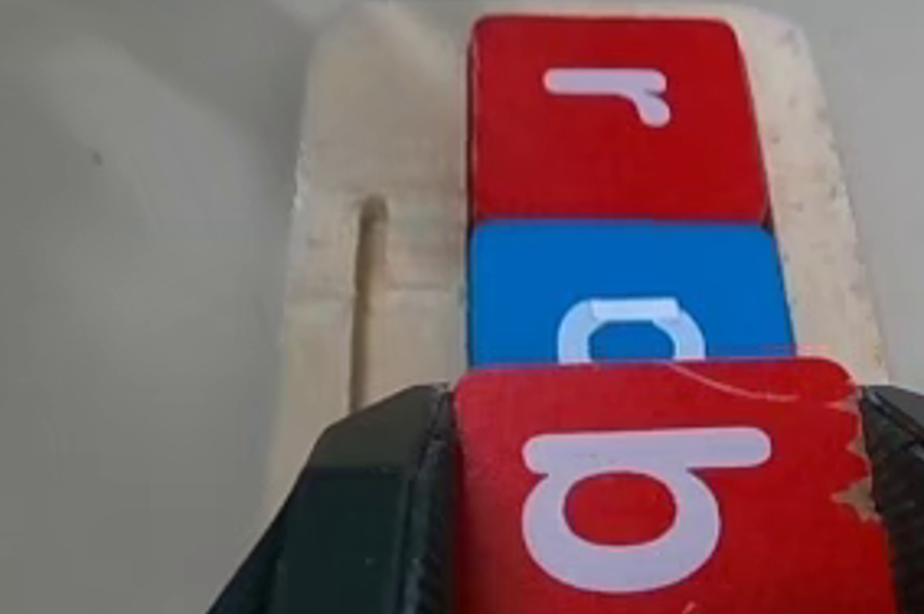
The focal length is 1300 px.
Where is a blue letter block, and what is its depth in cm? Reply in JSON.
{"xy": [559, 289], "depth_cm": 12.6}
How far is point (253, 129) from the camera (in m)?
0.15
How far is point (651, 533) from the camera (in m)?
0.09
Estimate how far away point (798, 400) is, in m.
0.10
